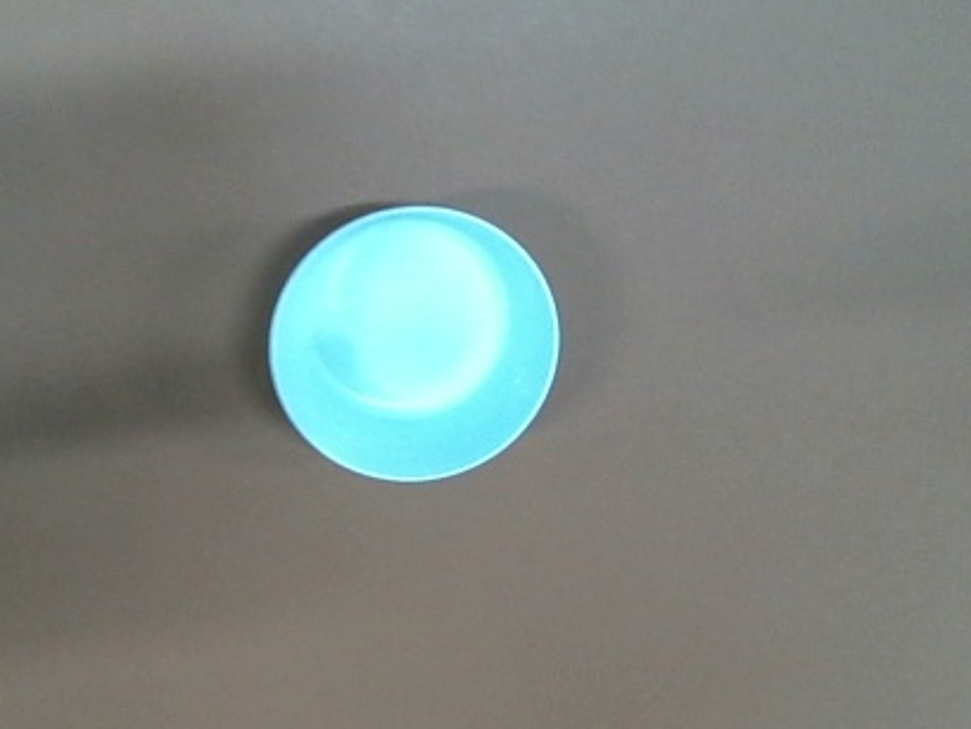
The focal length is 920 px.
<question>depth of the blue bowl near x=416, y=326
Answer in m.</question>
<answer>Around 0.410 metres.</answer>
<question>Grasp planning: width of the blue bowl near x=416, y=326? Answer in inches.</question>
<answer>Approximately 4.8 inches.</answer>
